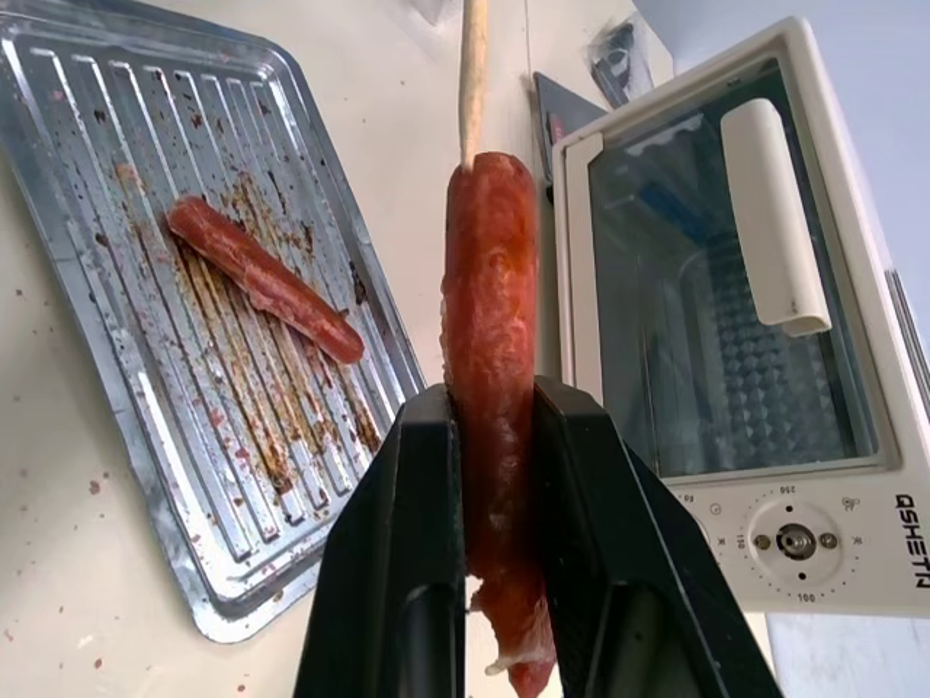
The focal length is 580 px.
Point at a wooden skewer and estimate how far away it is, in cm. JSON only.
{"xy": [470, 95], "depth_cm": 10.9}
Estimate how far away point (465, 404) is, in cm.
8.4
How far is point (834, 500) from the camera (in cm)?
24.7
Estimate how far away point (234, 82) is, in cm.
24.6
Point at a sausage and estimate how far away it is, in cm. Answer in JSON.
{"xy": [272, 287], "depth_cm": 22.3}
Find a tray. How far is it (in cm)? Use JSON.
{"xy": [137, 108], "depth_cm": 21.2}
